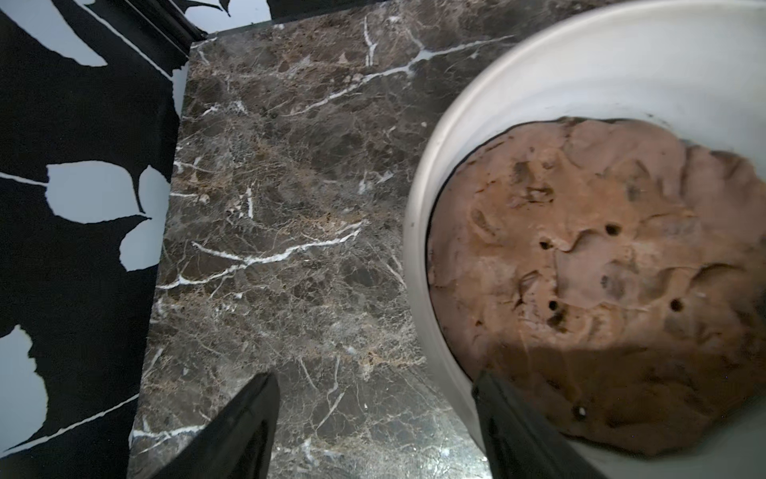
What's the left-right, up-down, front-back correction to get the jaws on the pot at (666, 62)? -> right 15.0 centimetres / up 9.9 centimetres / forward 9.8 centimetres
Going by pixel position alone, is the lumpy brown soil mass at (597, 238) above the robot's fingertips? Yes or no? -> yes
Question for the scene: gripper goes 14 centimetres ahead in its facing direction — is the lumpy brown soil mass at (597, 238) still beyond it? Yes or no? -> no
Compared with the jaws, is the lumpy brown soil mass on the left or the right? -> right
